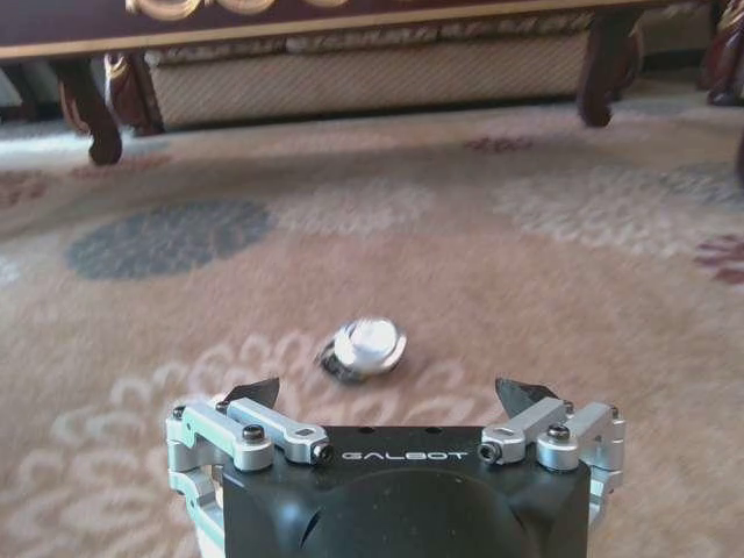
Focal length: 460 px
> Give your best guess for how wide the ball is. (Unit: cm) No need to be exact.
Something like 8 cm.
> what is distance of the ball to the camera
(Unit: cm) No need to be exact.
Maybe 42 cm.
